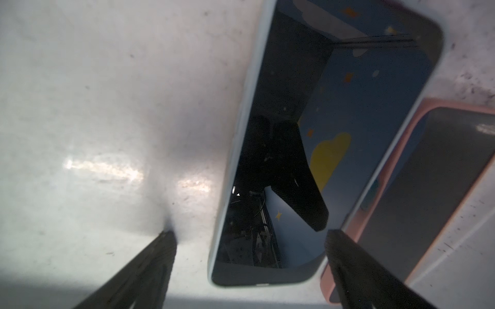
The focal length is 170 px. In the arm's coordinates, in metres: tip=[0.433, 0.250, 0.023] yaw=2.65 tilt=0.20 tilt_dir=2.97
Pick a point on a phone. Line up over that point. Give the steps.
Phone: at (346, 58)
Where the gripper would land: (245, 232)
Gap right in the picture ≈ 0.041 m
Gap up in the picture ≈ 0.088 m
Picture right, in the arm's axes = (cos(yaw), sin(yaw)) = (cos(2.65), sin(2.65)) = (-0.882, 0.472)
Picture up, in the arm's axes = (-sin(yaw), cos(yaw)) = (-0.472, -0.882)
Move = gap right × picture right + gap up × picture up = 0.041 × (-0.882, 0.472) + 0.088 × (-0.472, -0.882) = (-0.078, -0.058) m
New position = tip + move = (0.433, 0.250) + (-0.078, -0.058) = (0.355, 0.192) m
Length of the move = √((-0.078)² + (-0.058)²) = 0.097 m
Already lined up (within 0.02 m)? 0.097 ≥ 0.02, so no
